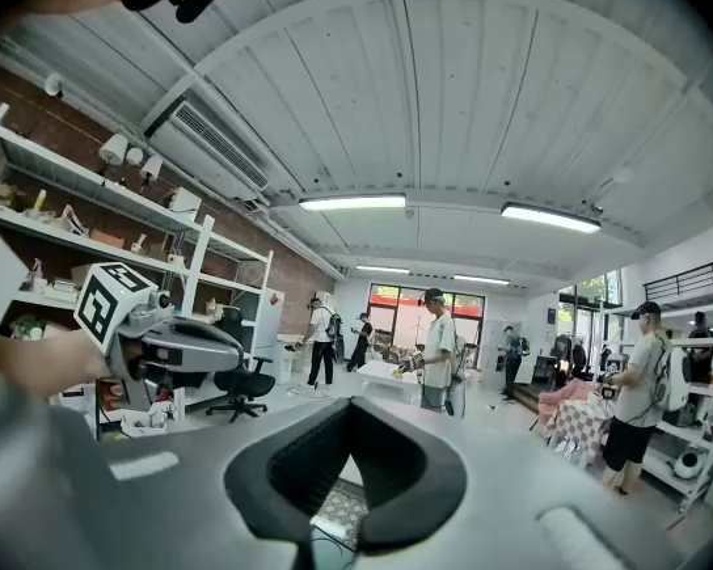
closer to camera: pixel 353,309 or pixel 370,389? Reply in plain English. -> In the depth comparison of pixel 353,309 and pixel 370,389, the closer one is pixel 370,389.
Kindly provide the distance between pixel 307,220 and pixel 370,389. Reply in plain English. -> The 3D distance between pixel 307,220 and pixel 370,389 comes to 2.87 m.
What's the depth of pixel 517,383 in this frame? Reply in plain English. -> Looking through the camera, pixel 517,383 is about 3.88 m away.
Estimate the camera's range to pixel 230,252. Reply in plain English. -> The distance between the lens and pixel 230,252 is 2.24 m.
the camera and pixel 269,264 less than 1.5 m apart? -> Nope.
Need depth of pixel 342,165 from the camera. Reply in plain English. -> Seen from the camera, pixel 342,165 lies at a depth of 2.00 m.
Distance from camera to pixel 307,220: does it exceed 2 m? -> Yep.
how far between pixel 269,264 and pixel 517,383
Reply in plain English. -> Measured point to point, pixel 269,264 and pixel 517,383 are 6.07 m apart.
